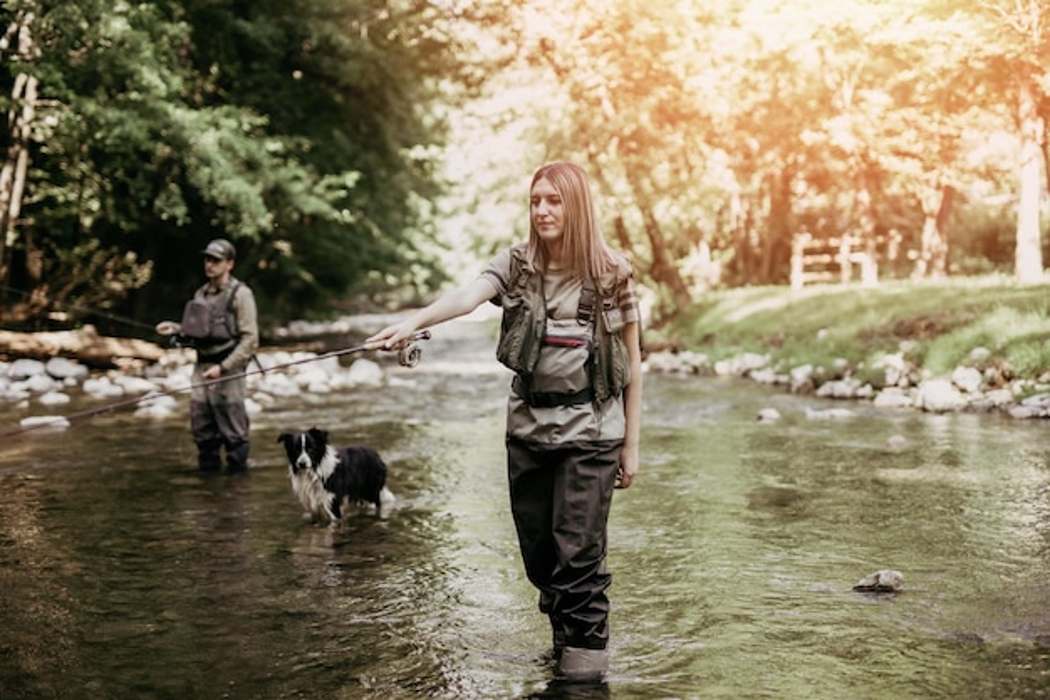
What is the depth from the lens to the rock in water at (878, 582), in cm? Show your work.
Opposite edges: (854, 584), (903, 584)
Physical span across the line of sight ≈ 26.0 cm
Apparent span = 903 − 854 = 49 px
Focal length ≈ 1120 px
Depth = focal length × physical span ÷ apparent span = 1120 × 26.0 ÷ 49 = 594.3 cm
